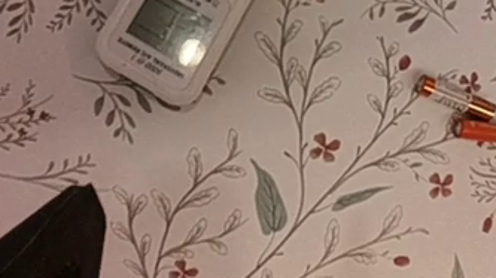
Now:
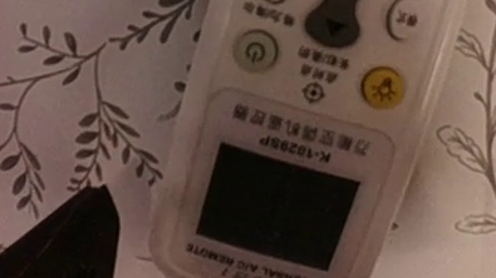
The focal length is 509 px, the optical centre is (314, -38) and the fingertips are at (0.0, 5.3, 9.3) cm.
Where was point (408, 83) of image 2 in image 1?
out of view
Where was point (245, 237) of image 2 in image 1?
[149, 38]
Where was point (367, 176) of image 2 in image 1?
[215, 17]
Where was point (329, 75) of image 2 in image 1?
out of view
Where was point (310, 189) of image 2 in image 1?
[186, 21]
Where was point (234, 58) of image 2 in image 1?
out of view
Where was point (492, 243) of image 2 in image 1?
[278, 111]
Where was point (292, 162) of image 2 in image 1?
[182, 2]
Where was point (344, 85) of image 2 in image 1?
out of view
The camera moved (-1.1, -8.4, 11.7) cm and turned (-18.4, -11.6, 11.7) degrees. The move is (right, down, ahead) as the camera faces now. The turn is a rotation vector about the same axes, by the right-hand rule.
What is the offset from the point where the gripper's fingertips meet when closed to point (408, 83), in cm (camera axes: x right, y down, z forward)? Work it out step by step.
In image 1: out of view, so can't triangulate
Estimated depth ~ 9.5 cm
Right of the camera = (x - centre x) * depth / focal length = (408 - 314) * 9.5 / 509 = 1.8 cm
Down from the camera = (y - centre y) * depth / focal length = (83 - (-38)) * 9.5 / 509 = 2.3 cm
Offset = (right, down, depth) - fingertips = (1.8, 2.3, 9.5) - (0.0, 5.3, 9.3) = (1.8, -3.0, 0.2) cm
Between the fingers? no
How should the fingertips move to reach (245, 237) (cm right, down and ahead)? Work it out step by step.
In image 1: (149, 38)
Lens distortion: large, but it has little effect on this depth
Corrected for the turn = (149, 38) rotated by (18.4, 11.6, -11.7) degrees = (259, -106)
Disparity in y = -106 - 237 = -343 px
Pixels from centre = -106 - (-38) = -68 px
Depth = (focal length * move down - pixels from centre * move ahead) / disparity = (509 * (-8.4) - (-68) * 11.7) / (-343) = (-4275.6 - (-795.6)) / (-343) = -3480 / (-343) = 10.1 cm
Right of the camera ~ -1.5 cm
Down from the camera ~ 6.1 cm
Offset = (right, down, depth) - fingertips = (-1.5, 6.1, 10.1) - (0.0, 5.3, 9.3) = (-1.5, 0.8, 0.8) cm
Between the fingers? maybe
